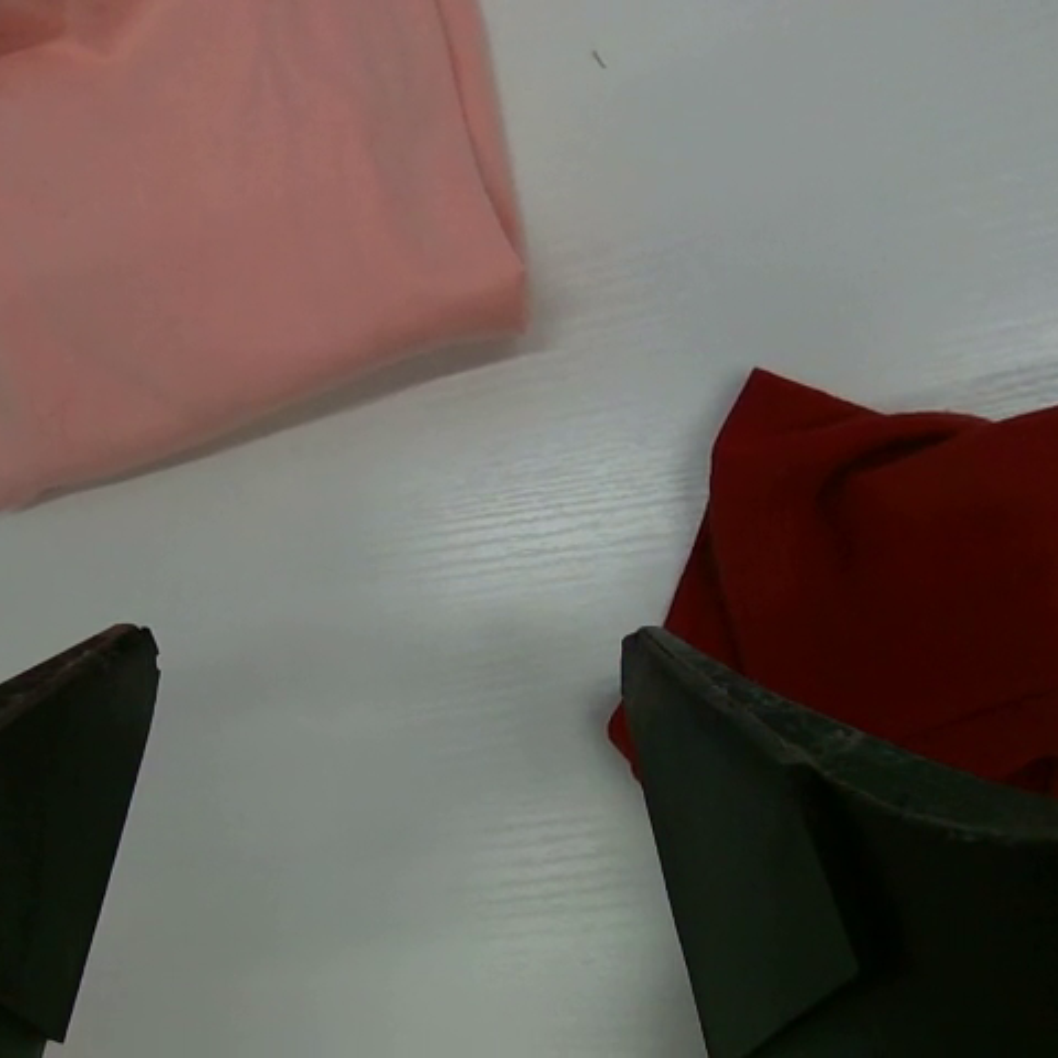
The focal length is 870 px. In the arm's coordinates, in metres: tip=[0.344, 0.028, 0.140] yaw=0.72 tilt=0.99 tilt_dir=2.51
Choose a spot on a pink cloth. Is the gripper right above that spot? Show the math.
Pink cloth: at (113, 225)
Spot straight below the gripper: (525, 618)
Gap right in the image ~ -0.119 m
Gap up in the image ~ 0.123 m
Image right, in the arm's axes = (cos(yaw), sin(yaw)) = (cos(0.72), sin(0.72)) = (0.752, 0.659)
Image up, in the arm's axes = (-sin(yaw), cos(yaw)) = (-0.659, 0.752)
Move = gap right * image right + gap up * image up = -0.119 * (0.752, 0.659) + 0.123 * (-0.659, 0.752) = (-0.171, 0.014) m
New position = tip + move = (0.344, 0.028) + (-0.171, 0.014) = (0.173, 0.042) m
Length of the move = sqrt((-0.171)**2 + 0.014**2) = 0.172 m
Lined up (within 0.02 m)? 0.172 >= 0.02, so no
